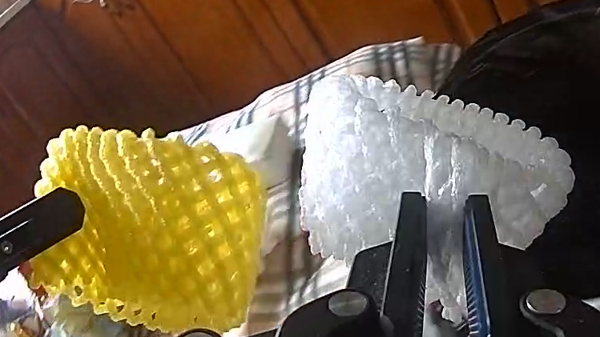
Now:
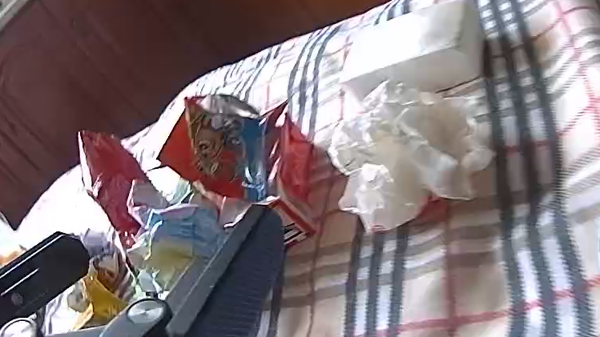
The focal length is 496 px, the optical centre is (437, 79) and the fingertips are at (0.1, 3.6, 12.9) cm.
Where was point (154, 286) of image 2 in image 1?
[62, 334]
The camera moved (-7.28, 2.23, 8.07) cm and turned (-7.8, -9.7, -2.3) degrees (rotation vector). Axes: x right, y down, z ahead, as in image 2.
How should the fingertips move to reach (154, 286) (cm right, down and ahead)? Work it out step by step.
Match in image 1: (62, 334)
Lens distortion: too large to triangulate
Depth ≈ 21.5 cm
Right of the camera ≈ -15.0 cm
Down from the camera ≈ 11.0 cm
Offset = (right, down, depth) - fingertips = (-15.0, 11.0, 21.5) - (0.1, 3.6, 12.9) = (-15.1, 7.4, 8.6) cm
Between the fingers? no
